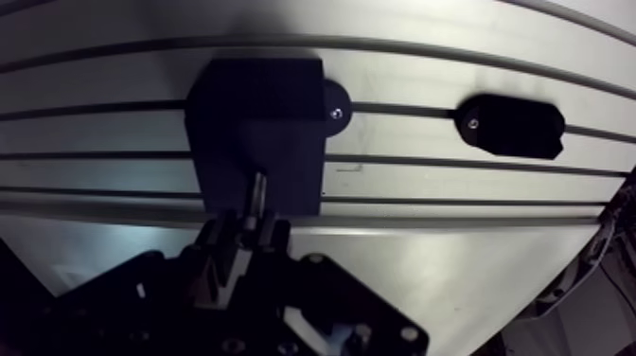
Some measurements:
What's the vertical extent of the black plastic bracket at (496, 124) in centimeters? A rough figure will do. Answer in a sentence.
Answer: It stands 4cm high.
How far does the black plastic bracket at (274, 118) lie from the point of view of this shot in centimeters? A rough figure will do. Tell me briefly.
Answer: Depth: 18cm.
